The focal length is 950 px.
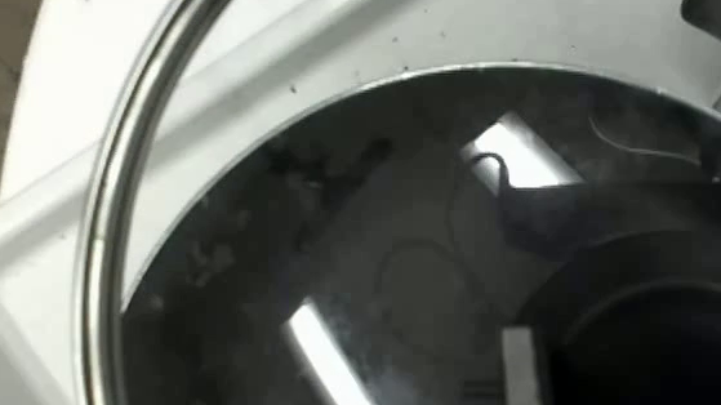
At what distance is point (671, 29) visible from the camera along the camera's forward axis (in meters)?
0.36

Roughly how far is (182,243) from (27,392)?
21.5 centimetres

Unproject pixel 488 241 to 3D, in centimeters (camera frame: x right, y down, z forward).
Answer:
(2.8, 0.9, 20.6)

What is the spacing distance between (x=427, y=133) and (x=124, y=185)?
2.65 inches

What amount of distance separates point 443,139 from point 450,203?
0.046 ft

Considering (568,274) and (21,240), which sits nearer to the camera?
(568,274)

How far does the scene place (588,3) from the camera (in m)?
0.36

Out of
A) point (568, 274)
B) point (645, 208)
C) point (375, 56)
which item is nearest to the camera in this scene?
point (568, 274)

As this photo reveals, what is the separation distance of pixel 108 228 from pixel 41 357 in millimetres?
212

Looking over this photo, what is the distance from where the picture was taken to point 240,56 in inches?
14.69

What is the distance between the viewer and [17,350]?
1.333 ft

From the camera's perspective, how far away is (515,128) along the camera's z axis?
207 millimetres

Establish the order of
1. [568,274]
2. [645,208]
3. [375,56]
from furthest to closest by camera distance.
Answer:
[375,56] > [645,208] > [568,274]

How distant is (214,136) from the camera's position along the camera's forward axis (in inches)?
15.30

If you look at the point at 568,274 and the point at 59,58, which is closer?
the point at 568,274

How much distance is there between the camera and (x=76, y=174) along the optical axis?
381mm

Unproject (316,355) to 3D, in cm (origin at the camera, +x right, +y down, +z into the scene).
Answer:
(-1.0, 3.4, 21.3)

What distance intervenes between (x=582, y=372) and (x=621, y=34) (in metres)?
0.24

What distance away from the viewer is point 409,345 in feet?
0.69

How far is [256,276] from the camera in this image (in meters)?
0.22

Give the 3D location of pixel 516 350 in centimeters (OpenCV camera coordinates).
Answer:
(2.5, 2.4, 15.2)

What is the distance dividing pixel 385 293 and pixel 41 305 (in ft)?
0.78

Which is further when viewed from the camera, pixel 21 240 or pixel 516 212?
pixel 21 240
